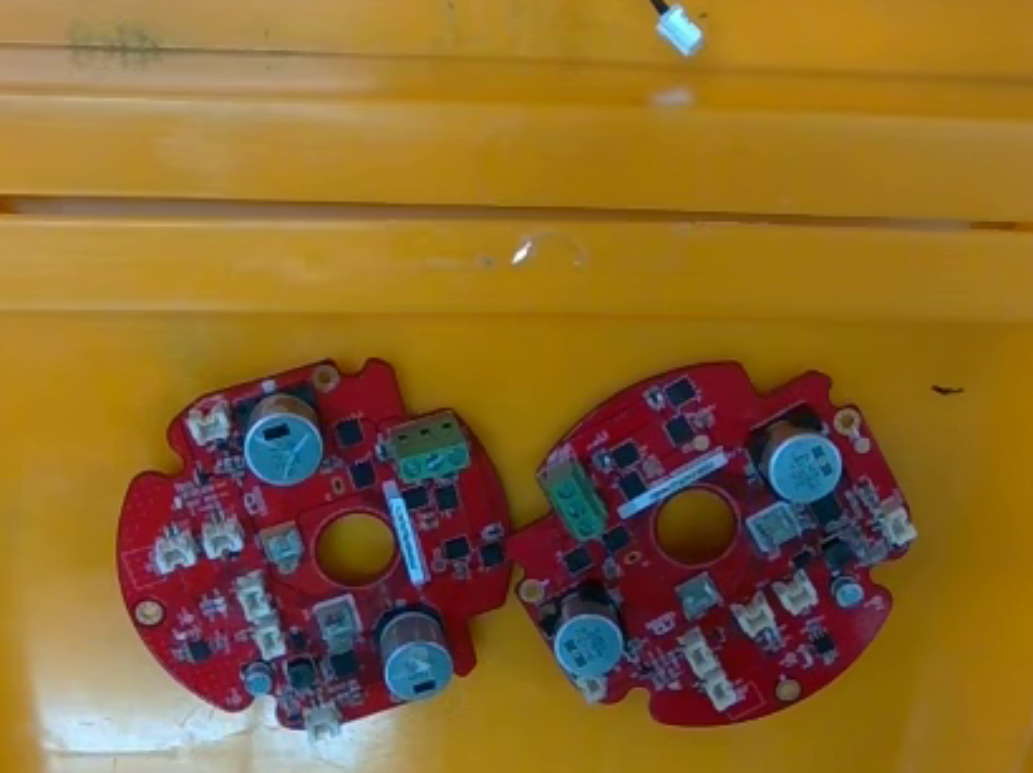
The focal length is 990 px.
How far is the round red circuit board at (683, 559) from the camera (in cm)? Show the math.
Actual size ≈ 9.0 cm
Endpoints: (541, 631), (883, 459)
Apparent size = √((883 − 541)² + (631 − 459)²) = 383 px
Depth = focal length × actual size / apparent size = 990 × 9.0 / 383 = 23.3 cm
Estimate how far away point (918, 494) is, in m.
0.246
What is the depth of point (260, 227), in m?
0.149
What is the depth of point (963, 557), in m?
0.254
